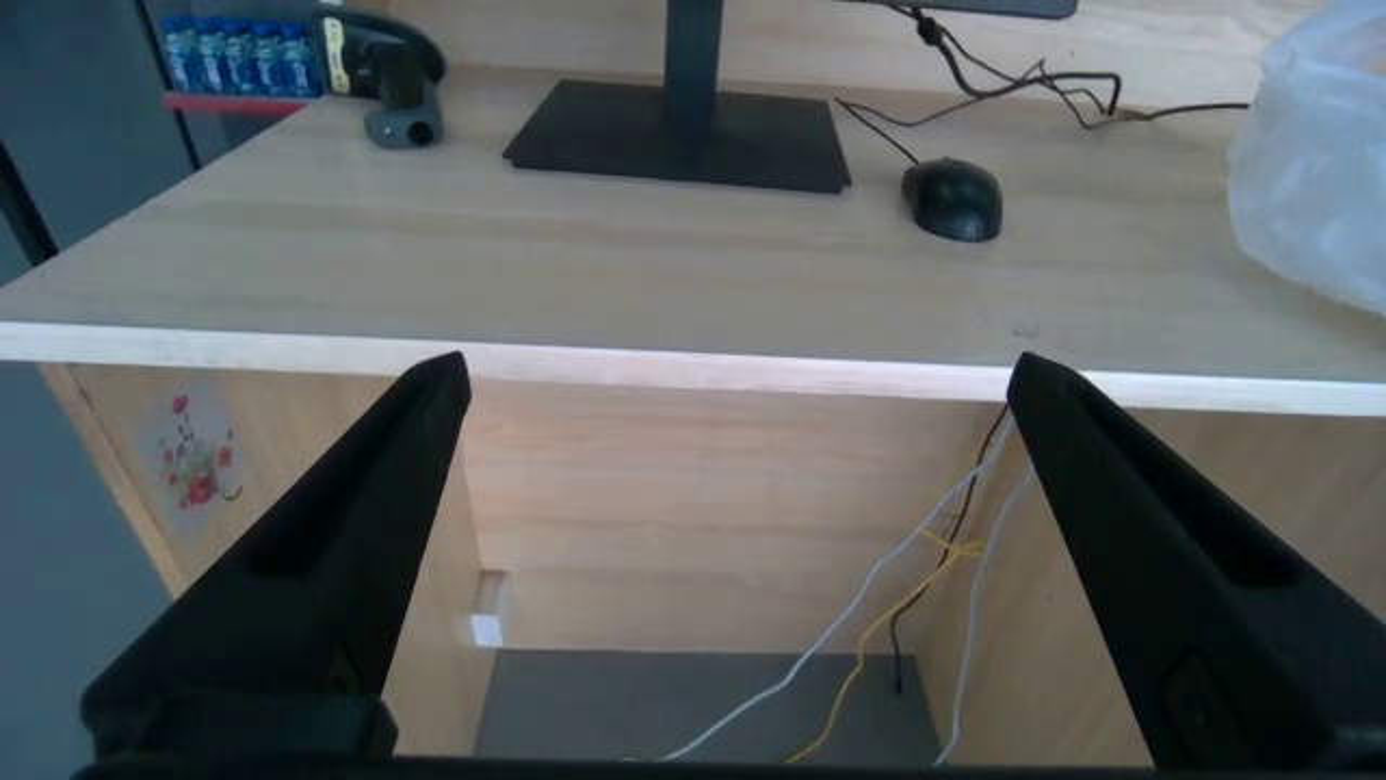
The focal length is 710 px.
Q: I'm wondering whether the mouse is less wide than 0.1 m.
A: yes
